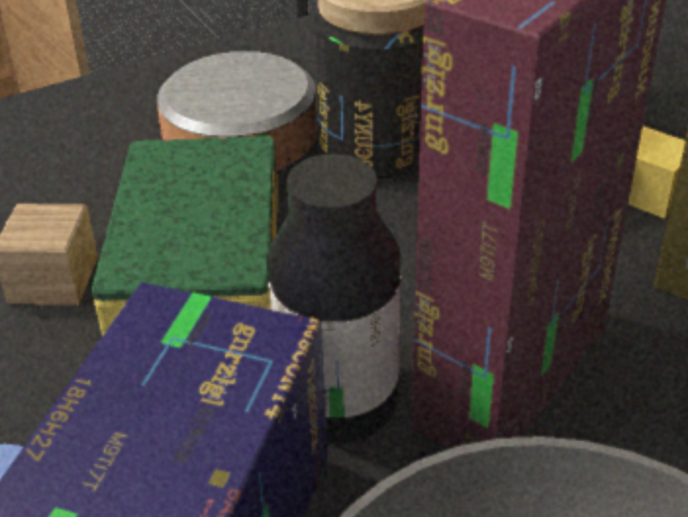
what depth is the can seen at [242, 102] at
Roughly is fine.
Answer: ~493 mm
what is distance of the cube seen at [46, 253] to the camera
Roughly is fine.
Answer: ~411 mm
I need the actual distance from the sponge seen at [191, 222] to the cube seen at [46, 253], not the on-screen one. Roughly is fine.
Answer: ~63 mm
